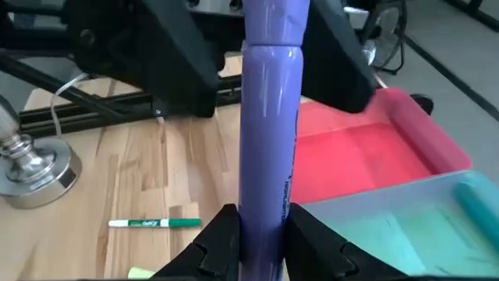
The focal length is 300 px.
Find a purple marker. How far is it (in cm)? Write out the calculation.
Position in the image: (270, 145)
Edge pixels: (241, 159), (293, 162)
Span in the image = sqrt((293 - 241)**2 + (162 - 159)**2) = 52 px
Actual span ~ 1.5 cm
Distance from the camera = focal length * actual span / span in the image = 300 * 1.5 / 52 = 8.7 cm
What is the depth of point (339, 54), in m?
0.10
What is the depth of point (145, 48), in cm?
10.2
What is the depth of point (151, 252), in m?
0.40
